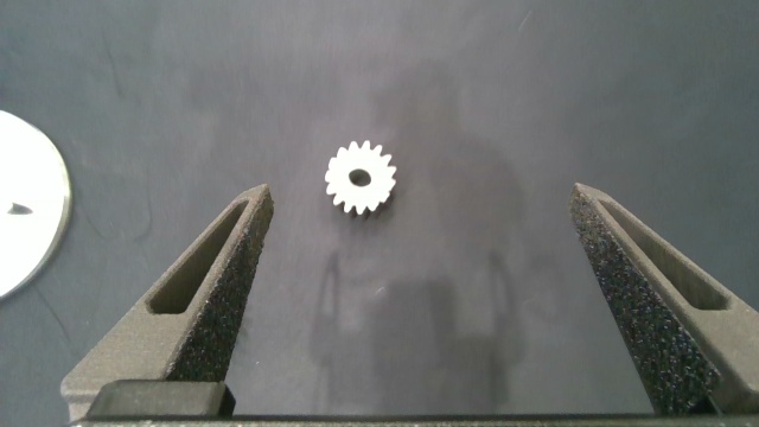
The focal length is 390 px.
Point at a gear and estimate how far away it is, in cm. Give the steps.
Location: (359, 179)
Edges: (325, 177), (393, 177)
Size in the image = 393 − 325 = 68 px
Physical size ≈ 4.2 cm
Distance from the camera = focal length × physical size ÷ size in the image = 390 × 4.2 ÷ 68 = 24.1 cm
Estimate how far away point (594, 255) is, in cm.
10.9
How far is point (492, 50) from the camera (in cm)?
27.6
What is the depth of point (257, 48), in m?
0.280
